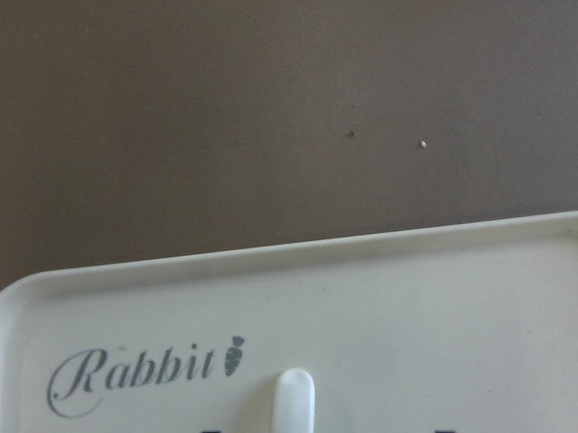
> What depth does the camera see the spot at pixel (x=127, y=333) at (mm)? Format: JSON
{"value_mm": 190}
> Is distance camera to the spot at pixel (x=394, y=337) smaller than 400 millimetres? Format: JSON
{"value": true}
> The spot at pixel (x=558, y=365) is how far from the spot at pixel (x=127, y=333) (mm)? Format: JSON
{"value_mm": 194}
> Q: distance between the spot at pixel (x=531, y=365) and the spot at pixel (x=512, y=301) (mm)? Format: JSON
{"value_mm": 29}
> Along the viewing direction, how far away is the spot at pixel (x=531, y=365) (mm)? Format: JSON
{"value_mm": 185}
